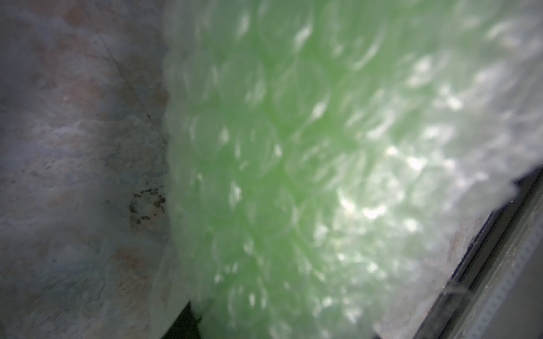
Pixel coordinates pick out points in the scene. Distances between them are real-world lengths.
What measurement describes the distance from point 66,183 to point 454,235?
0.312 metres

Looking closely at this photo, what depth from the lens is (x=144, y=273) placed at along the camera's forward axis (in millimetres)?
105

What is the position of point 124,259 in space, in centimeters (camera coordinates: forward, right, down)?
(10.1, -7.6, 4.4)

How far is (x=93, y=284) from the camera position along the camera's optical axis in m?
0.099

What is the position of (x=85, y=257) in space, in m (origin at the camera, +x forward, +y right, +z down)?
(0.095, -0.091, 0.040)

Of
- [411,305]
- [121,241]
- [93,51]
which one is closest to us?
[93,51]

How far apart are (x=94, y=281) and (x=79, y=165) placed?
0.058 metres

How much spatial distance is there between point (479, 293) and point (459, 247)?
0.291 feet

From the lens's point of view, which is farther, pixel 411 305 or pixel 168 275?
pixel 411 305

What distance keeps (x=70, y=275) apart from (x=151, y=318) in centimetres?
4.7

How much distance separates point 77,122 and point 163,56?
46 millimetres

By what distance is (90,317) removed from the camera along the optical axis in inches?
4.01

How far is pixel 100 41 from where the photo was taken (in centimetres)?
7.8

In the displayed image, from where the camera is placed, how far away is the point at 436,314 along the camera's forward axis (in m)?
0.221

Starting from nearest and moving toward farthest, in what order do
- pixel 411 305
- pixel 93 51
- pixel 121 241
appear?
pixel 93 51
pixel 121 241
pixel 411 305

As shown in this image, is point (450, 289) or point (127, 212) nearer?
point (127, 212)

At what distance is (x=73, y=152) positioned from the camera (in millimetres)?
84

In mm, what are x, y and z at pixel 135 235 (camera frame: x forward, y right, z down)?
(99, -69, 31)

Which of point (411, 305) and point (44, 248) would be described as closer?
point (44, 248)

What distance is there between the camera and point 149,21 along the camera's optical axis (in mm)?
81

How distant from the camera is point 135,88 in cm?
8.5

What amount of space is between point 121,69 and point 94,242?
7.9 cm

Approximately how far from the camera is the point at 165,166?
9.6 centimetres
